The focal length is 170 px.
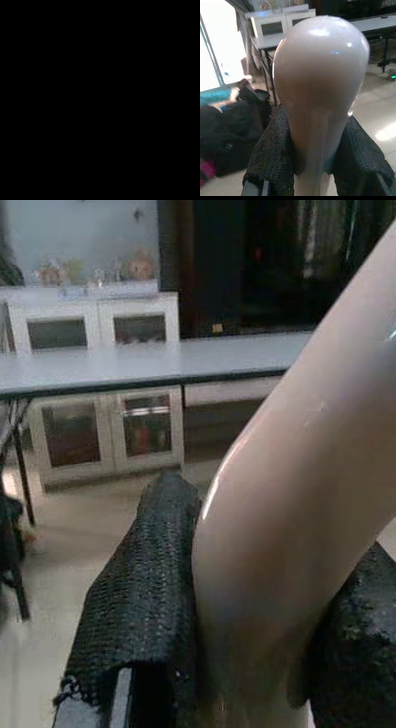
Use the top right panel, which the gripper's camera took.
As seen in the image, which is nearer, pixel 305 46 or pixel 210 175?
pixel 305 46

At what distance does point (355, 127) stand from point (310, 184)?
0.034 metres

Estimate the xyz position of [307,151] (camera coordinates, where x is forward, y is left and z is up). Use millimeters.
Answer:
(63, -3, -20)

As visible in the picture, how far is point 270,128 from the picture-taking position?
0.221 ft

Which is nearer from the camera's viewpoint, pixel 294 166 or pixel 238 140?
pixel 294 166

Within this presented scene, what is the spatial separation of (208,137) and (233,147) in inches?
5.48

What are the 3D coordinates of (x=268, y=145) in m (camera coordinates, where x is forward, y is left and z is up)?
(0.058, 0.010, -0.016)

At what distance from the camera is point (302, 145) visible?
0.205ft

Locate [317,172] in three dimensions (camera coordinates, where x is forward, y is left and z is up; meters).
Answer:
(0.069, -0.008, -0.031)

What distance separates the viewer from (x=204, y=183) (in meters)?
0.955

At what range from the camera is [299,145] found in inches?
2.48

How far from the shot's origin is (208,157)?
3.070ft

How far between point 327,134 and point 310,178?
0.026 meters

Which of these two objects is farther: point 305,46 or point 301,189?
point 301,189

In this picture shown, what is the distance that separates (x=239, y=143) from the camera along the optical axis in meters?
0.941

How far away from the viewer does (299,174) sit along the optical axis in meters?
0.073

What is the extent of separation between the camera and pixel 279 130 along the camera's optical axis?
0.211ft

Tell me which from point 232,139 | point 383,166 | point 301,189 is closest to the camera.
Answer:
point 383,166

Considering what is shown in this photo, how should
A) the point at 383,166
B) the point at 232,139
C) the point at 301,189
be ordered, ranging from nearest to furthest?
the point at 383,166 → the point at 301,189 → the point at 232,139

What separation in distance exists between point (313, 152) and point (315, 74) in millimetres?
29

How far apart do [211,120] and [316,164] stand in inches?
41.21

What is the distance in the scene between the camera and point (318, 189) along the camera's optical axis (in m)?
0.078

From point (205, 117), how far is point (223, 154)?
24.8 centimetres
